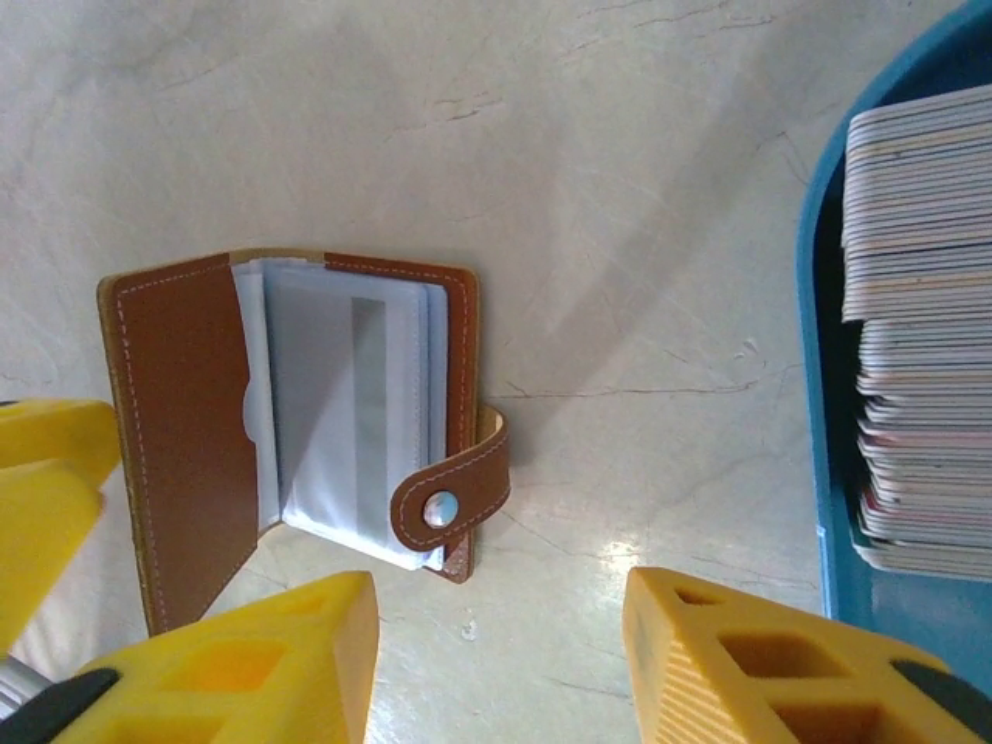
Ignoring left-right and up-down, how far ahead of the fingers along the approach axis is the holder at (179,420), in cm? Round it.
8 cm
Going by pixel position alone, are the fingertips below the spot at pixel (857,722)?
no
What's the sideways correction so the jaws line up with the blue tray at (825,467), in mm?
right by 57 mm
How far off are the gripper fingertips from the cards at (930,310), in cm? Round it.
7 cm
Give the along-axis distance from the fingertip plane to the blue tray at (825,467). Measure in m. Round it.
0.02 m
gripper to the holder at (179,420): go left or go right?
left
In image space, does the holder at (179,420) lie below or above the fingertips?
above
